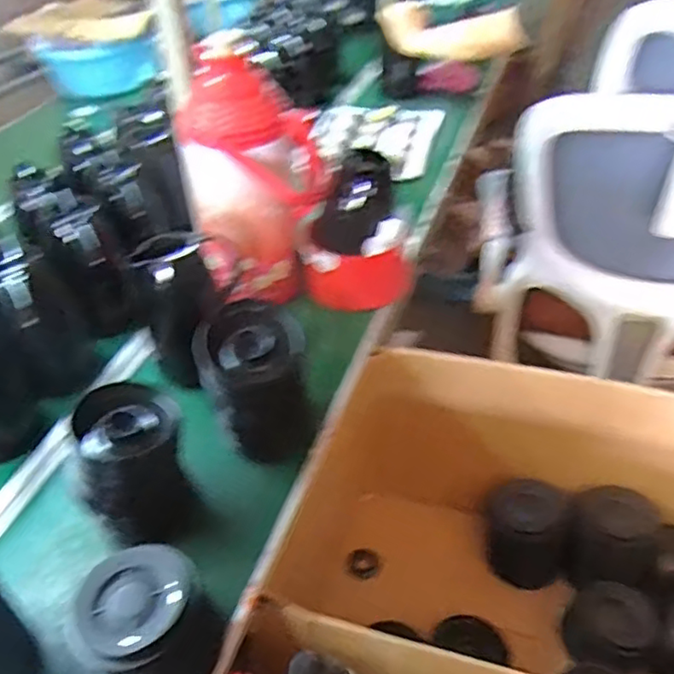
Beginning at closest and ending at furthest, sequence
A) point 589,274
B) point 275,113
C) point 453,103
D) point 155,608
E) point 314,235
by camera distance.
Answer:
point 155,608
point 275,113
point 314,235
point 589,274
point 453,103

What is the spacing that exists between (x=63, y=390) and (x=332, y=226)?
1.665ft

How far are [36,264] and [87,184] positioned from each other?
337mm

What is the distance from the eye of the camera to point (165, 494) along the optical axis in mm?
740

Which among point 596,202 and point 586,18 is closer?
point 596,202

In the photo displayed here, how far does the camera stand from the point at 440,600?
109.0 cm

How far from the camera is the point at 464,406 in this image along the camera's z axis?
1131 millimetres

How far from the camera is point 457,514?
1133mm

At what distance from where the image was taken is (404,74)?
189.3 centimetres

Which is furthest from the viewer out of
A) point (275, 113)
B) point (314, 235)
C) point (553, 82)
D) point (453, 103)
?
point (453, 103)

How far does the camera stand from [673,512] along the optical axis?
1016mm

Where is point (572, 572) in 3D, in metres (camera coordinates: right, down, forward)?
(0.393, 0.395, 1.033)

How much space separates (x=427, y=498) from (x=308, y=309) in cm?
41.8

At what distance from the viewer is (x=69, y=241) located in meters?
0.951

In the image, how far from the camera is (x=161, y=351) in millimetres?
957

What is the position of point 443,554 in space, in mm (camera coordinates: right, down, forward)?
(193, 397, 1115)

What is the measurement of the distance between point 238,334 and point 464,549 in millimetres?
613

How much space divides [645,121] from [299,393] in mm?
637

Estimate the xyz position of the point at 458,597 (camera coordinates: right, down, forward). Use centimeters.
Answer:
(21.7, 46.7, 108.6)

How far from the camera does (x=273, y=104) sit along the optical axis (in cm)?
92.9

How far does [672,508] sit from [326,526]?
57.4 centimetres

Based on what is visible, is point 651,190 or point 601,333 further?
point 601,333

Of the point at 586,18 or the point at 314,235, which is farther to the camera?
the point at 586,18
